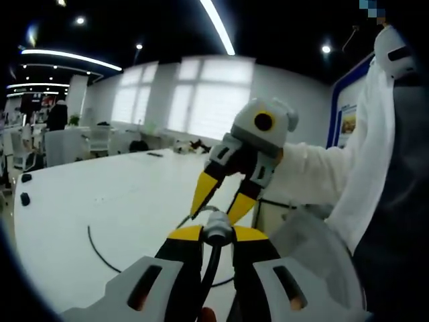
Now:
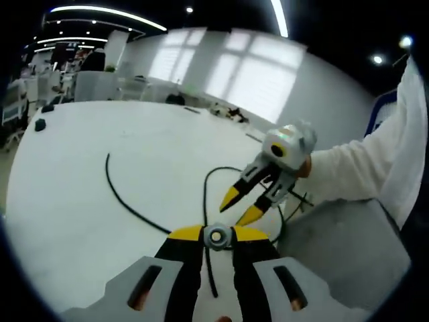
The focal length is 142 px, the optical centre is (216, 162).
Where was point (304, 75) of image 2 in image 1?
[258, 88]
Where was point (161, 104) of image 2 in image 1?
[126, 155]
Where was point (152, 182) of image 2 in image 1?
[128, 245]
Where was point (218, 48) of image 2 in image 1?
[171, 80]
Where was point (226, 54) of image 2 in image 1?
[180, 84]
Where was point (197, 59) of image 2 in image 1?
[154, 95]
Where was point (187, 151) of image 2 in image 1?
[152, 207]
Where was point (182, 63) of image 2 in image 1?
[141, 102]
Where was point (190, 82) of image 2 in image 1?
[150, 121]
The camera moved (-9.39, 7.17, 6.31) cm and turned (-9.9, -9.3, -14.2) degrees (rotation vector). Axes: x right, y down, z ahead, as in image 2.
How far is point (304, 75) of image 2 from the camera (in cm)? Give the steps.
Same point in image 1: (258, 88)
Lens distortion: too large to triangulate
Depth by eye ~ 178.2 cm
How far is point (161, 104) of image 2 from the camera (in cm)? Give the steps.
Same point in image 1: (126, 155)
Lens distortion: too large to triangulate
Depth by eye ~ 110.5 cm
